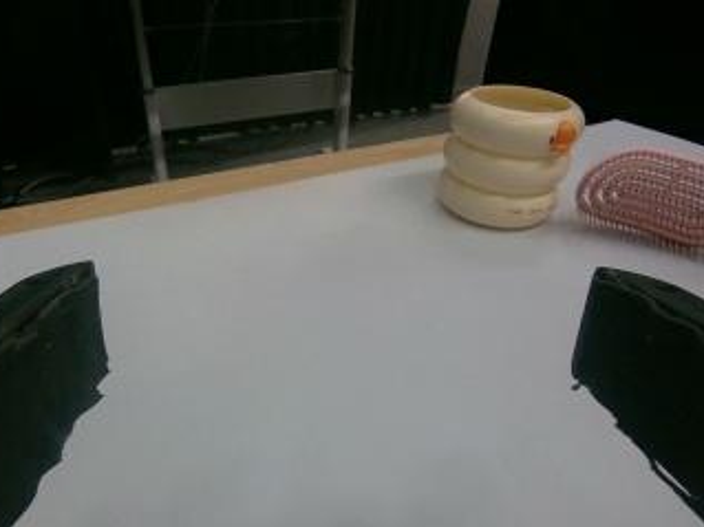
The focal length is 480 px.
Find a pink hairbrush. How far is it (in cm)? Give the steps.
Location: (656, 192)
Edge pixels: (661, 244), (685, 157)
Apparent span = √((685 − 661)² + (244 − 157)²) = 90 px
Physical span ≈ 7.2 cm
Distance from the camera = focal length × physical span / apparent span = 480 × 7.2 / 90 = 38.4 cm
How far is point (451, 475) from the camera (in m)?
0.22
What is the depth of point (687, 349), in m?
0.07
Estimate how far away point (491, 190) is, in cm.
38.8
